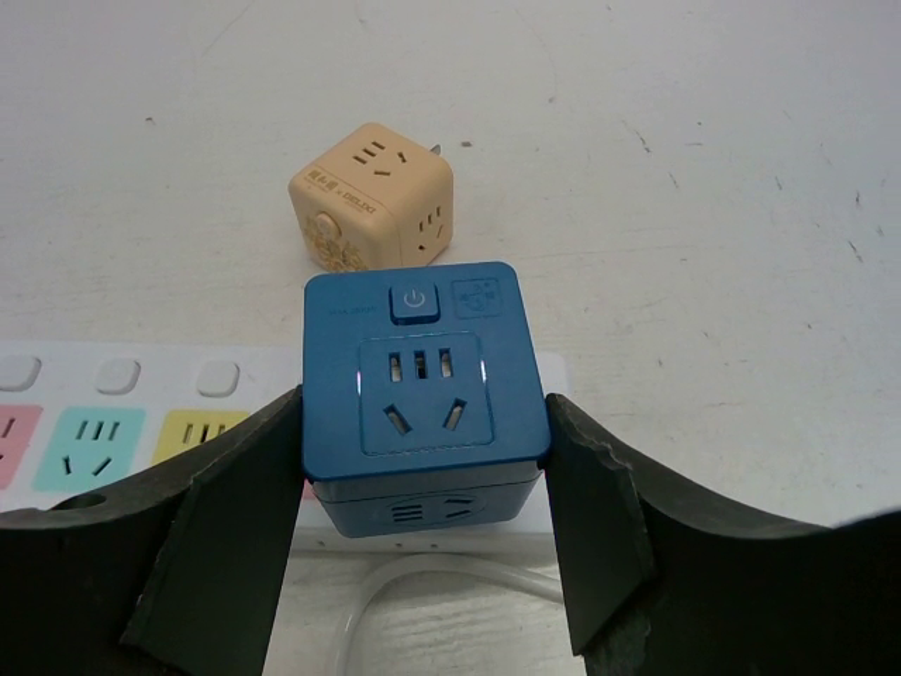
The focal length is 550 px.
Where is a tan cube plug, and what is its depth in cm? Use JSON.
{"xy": [373, 203], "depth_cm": 23.8}
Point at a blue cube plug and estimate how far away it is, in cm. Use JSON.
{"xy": [427, 433], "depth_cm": 12.8}
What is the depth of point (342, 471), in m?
0.123
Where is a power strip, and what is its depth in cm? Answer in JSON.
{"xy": [92, 411], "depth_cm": 21.6}
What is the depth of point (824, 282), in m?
0.290
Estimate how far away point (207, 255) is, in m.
0.298
